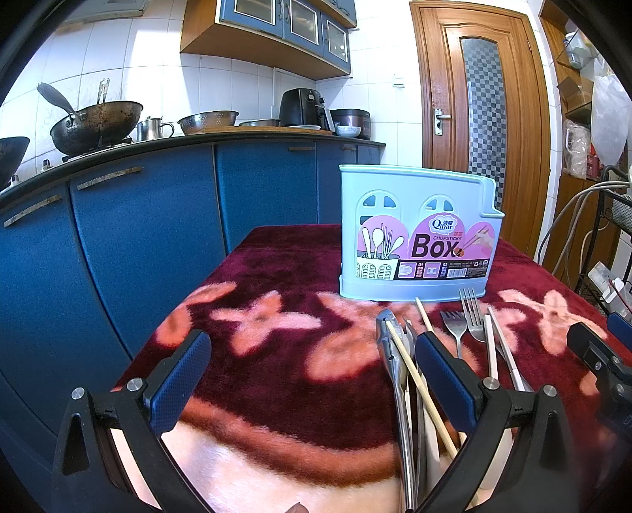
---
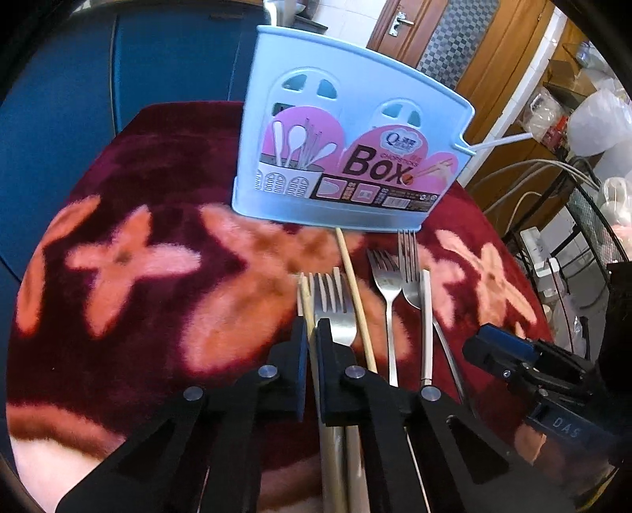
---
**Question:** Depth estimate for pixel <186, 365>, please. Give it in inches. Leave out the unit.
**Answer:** 4.0

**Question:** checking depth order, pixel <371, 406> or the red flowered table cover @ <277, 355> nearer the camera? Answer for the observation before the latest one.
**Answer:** pixel <371, 406>

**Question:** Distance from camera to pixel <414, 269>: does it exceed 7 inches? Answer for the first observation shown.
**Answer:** Yep.

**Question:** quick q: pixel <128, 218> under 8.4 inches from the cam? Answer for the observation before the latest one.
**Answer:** Nope.

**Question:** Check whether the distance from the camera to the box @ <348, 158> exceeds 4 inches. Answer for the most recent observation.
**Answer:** Yep.

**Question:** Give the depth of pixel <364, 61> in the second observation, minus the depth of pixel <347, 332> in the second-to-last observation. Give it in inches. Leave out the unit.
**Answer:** -4.3

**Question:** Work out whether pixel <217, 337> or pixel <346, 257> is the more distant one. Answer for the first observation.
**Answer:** pixel <346, 257>

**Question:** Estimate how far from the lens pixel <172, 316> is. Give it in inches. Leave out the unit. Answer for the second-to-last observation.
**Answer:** 8.6

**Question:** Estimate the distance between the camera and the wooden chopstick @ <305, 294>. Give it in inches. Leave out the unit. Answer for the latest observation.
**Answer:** 5.8

